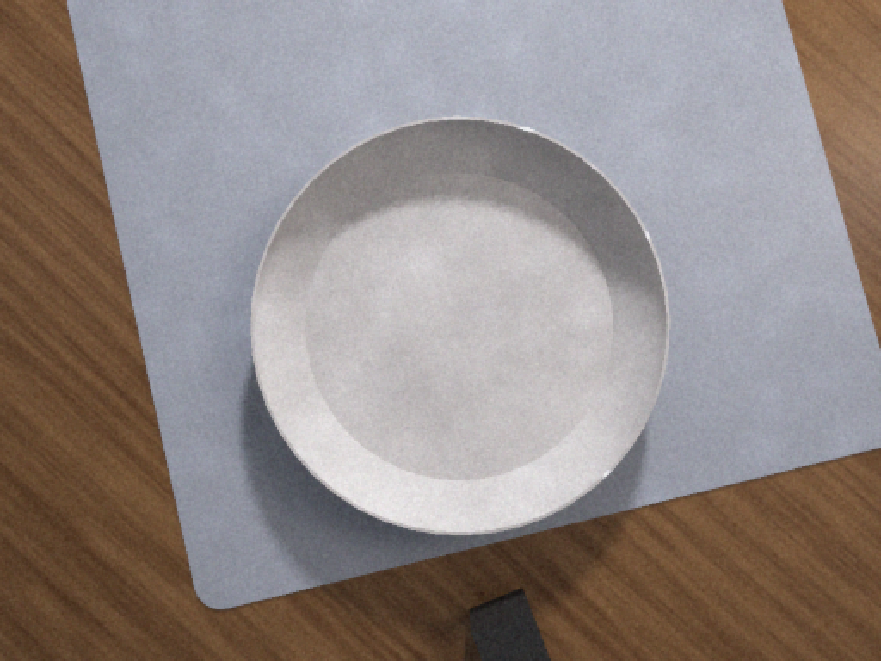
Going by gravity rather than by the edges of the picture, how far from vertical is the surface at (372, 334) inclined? 90°.
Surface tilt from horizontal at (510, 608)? 89°.
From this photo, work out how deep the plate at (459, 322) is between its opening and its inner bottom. 2.0 cm.
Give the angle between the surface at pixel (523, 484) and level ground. 34°.
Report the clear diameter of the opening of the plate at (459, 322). 20.6 cm.
